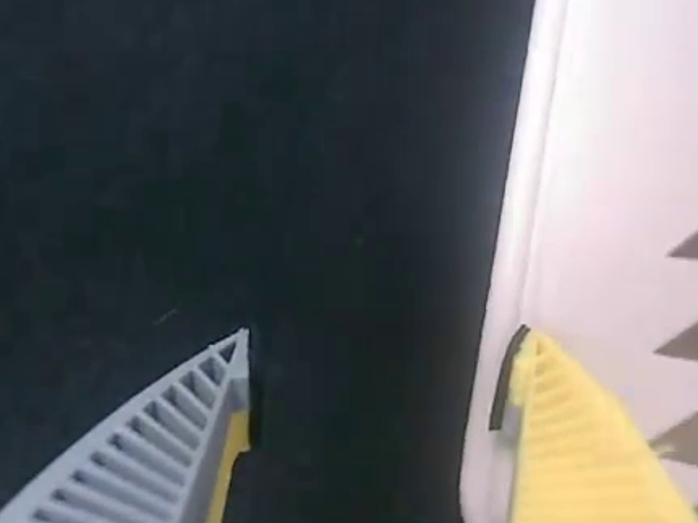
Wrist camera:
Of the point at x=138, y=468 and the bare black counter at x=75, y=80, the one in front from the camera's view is the point at x=138, y=468.
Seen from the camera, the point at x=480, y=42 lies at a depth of 186mm.
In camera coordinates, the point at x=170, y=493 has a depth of 94mm.
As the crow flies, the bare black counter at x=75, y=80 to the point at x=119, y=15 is 20mm.
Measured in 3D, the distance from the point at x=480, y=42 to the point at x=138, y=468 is 136mm.
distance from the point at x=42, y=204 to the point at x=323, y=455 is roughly 93mm
